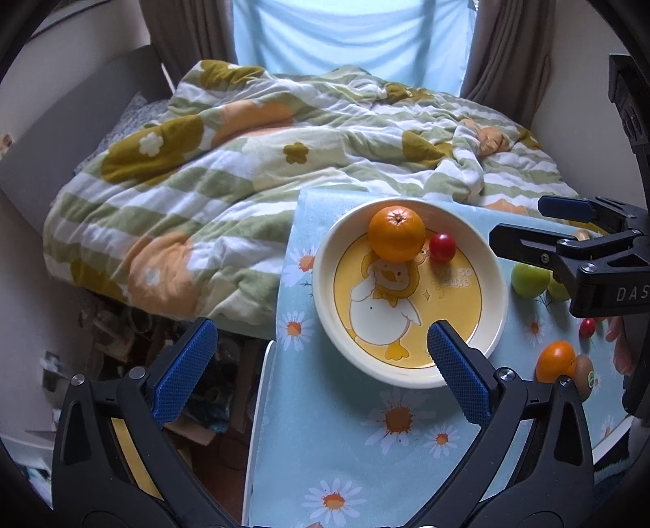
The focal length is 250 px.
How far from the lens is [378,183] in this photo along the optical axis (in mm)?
554

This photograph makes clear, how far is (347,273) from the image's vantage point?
0.824ft

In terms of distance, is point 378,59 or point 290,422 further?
point 378,59

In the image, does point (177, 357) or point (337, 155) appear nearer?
point (177, 357)

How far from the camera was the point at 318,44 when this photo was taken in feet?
3.35

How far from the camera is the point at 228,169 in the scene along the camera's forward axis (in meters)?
0.57

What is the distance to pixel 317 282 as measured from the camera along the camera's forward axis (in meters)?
0.21

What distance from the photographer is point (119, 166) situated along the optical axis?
1.659ft

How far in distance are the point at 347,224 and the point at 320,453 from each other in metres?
0.22

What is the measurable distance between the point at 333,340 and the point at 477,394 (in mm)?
134

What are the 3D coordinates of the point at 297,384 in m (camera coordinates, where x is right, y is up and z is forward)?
(-0.023, -0.121, 0.198)

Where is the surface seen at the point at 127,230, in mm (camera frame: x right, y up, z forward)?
(-491, 43, 486)

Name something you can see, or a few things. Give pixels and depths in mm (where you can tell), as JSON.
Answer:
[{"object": "daisy cloth", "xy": [337, 455], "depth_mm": 160}, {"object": "kiwi", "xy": [585, 376]}]

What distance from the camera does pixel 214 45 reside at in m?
0.87

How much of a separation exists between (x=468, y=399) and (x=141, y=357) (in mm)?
1095

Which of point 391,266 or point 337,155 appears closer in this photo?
point 391,266

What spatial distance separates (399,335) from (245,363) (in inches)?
23.59

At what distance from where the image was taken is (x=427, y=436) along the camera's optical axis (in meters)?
0.17
